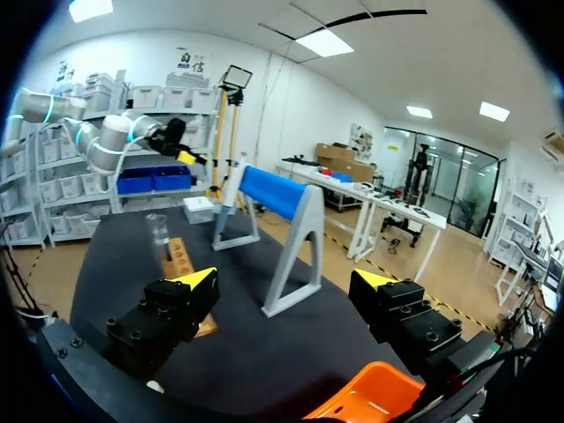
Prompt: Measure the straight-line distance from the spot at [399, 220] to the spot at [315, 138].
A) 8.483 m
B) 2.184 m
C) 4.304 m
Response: B

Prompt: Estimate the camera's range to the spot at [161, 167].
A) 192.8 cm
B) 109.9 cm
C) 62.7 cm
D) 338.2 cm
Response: A

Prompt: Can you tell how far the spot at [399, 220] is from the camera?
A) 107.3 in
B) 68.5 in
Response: A

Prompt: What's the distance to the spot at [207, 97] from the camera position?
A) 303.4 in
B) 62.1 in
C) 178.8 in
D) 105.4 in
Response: B

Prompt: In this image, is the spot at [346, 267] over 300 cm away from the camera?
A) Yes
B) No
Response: B

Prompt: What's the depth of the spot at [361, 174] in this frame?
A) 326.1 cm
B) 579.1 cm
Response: A

